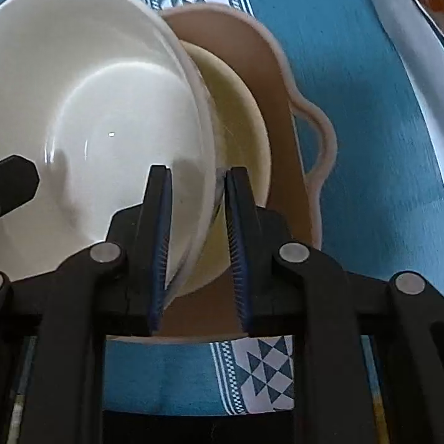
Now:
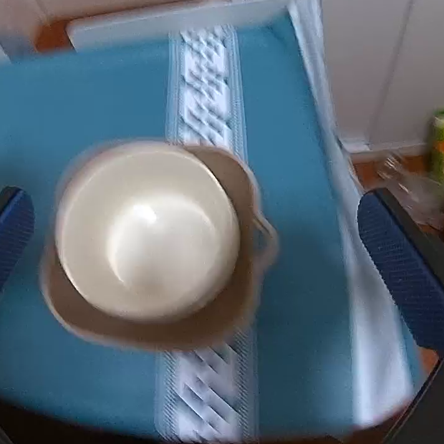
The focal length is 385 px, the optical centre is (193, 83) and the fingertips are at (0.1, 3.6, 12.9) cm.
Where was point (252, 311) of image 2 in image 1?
[317, 244]
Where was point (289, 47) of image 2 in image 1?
out of view
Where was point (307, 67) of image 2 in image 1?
out of view
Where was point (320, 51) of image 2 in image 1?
out of view
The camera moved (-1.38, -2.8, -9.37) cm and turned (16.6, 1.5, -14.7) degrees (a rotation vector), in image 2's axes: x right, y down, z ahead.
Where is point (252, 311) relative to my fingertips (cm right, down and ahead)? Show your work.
In image 1: (317, 244)
Lens distortion: too large to triangulate
Depth by eye ~ 23.8 cm
Right of the camera ~ 4.2 cm
Down from the camera ~ 16.3 cm
From the fingertips = (right, down, depth) - fingertips = (4.2, 16.3, 23.8) - (0.1, 3.6, 12.9) = (4.1, 12.7, 10.9) cm
Between the fingers? no
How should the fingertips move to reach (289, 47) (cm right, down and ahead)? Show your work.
In image 1: out of view, so can't triangulate
Depth by eye ~ 37.0 cm
Right of the camera ~ 9.5 cm
Down from the camera ~ -3.6 cm
From the fingertips = (right, down, depth) - fingertips = (9.5, -3.6, 37.0) - (0.1, 3.6, 12.9) = (9.4, -7.2, 24.1) cm
Between the fingers? no
